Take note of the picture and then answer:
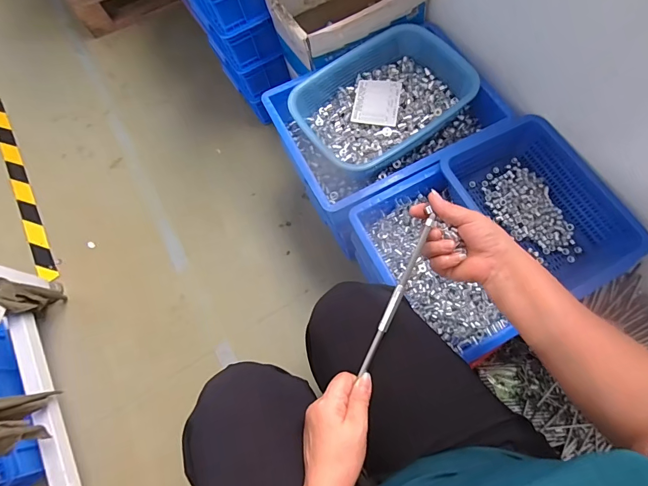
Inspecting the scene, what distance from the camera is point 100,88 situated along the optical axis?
121.0 cm

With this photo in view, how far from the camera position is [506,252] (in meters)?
0.399

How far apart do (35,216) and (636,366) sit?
1.316 metres

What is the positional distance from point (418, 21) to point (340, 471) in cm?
82.6

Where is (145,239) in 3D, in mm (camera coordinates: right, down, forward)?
(-458, -12, 1031)

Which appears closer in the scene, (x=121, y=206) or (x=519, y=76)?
(x=519, y=76)

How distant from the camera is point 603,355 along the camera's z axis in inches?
13.08

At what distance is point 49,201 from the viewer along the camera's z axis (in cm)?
111.4

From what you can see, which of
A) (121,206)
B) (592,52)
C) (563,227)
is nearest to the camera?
(592,52)

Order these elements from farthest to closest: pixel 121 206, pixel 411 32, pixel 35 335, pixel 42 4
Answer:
pixel 42 4
pixel 121 206
pixel 35 335
pixel 411 32

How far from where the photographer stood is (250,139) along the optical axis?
3.663ft

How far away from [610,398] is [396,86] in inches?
25.24

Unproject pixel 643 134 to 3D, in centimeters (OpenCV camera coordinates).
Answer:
(49.0, -16.7, 51.3)

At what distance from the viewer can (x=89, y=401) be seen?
3.095ft

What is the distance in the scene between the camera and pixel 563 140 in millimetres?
625

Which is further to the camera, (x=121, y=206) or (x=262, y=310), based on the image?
(x=121, y=206)

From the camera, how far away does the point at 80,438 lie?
922 millimetres

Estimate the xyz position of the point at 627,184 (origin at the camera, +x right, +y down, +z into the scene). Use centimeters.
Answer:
(51.6, -9.8, 57.5)

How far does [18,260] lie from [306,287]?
723 mm

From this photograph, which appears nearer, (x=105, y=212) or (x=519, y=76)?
(x=519, y=76)

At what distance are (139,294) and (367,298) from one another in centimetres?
69.3

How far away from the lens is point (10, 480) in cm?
78.6

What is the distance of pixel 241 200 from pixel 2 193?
0.654m
